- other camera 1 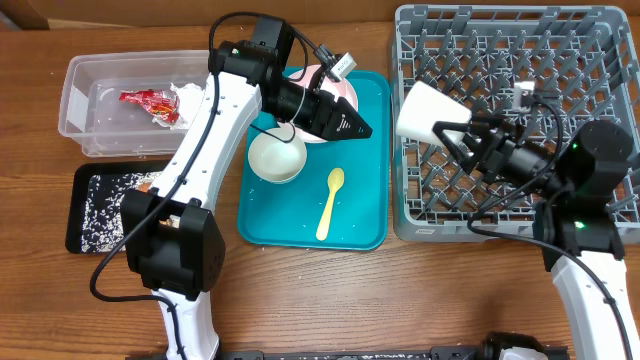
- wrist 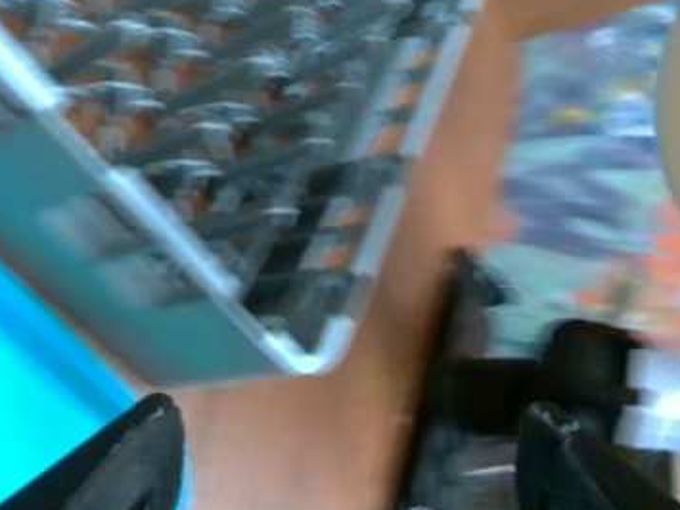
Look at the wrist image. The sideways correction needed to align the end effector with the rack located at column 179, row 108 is 3.9 inches to the left.
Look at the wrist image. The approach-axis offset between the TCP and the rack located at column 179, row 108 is 10.5 inches.
